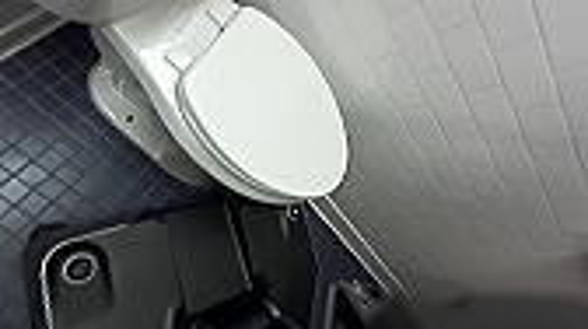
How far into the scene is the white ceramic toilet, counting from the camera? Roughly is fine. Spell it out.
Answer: five hundred eighty-one millimetres
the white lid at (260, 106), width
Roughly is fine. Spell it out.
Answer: four hundred four millimetres
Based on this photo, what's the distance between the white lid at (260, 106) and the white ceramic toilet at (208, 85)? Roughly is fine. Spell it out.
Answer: one hundred eighteen millimetres
